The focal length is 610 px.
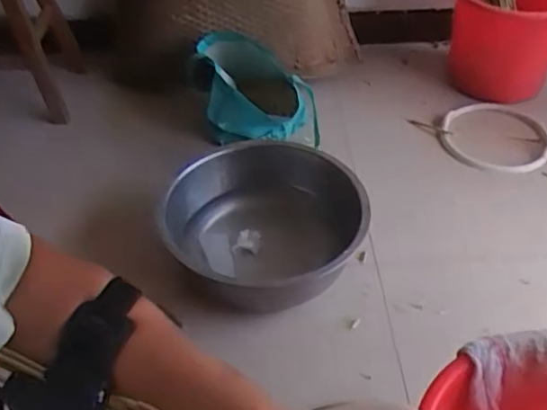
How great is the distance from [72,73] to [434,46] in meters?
1.092

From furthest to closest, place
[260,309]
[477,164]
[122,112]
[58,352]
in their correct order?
[122,112], [477,164], [260,309], [58,352]

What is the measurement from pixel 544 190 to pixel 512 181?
74mm

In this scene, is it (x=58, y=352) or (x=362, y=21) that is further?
(x=362, y=21)

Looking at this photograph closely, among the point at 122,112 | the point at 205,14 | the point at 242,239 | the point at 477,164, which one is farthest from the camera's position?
the point at 122,112

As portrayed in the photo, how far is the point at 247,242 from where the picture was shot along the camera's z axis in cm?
126.1

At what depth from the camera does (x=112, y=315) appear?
1.284 feet

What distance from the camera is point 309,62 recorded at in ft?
5.391

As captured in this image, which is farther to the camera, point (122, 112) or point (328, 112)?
point (122, 112)

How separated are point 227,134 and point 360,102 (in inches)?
14.69

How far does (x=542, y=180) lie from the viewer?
1.390 m

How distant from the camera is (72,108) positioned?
1818 mm

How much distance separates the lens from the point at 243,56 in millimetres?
1580

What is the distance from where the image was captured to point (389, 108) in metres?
1.631

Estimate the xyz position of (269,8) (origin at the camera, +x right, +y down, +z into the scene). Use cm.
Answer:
(-1.0, -51.3, 160.0)

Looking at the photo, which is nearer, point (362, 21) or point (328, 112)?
point (328, 112)

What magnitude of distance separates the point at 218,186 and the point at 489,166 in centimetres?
66.0

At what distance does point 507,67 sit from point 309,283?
98.2cm

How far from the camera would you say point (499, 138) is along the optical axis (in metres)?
1.552

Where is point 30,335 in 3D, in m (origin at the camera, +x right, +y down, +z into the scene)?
(-0.152, 0.082, 0.387)

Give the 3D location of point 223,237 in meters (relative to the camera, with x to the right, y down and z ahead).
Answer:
(-0.106, 0.069, 1.300)

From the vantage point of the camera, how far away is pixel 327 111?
1.591 metres

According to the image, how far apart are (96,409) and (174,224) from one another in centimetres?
82.7
